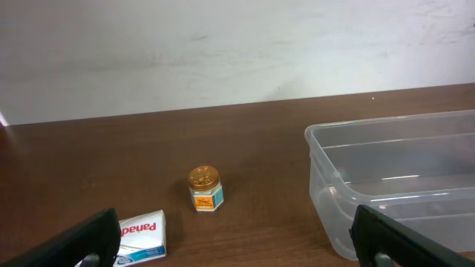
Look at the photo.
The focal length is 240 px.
Query: Judging by the image, how wide do you think the jar is (metres)? Number only.
Result: 0.039
Query: Can you estimate how long the jar is (metres)? Number only.
Result: 0.059
Query: How far does the container at (x=393, y=163) lie from the point of view of this shot (metres)? Number only.
Result: 0.325
Query: How far do you reckon the jar at (x=203, y=176) is from the container at (x=393, y=163) (metres)? Number only.
Result: 0.256
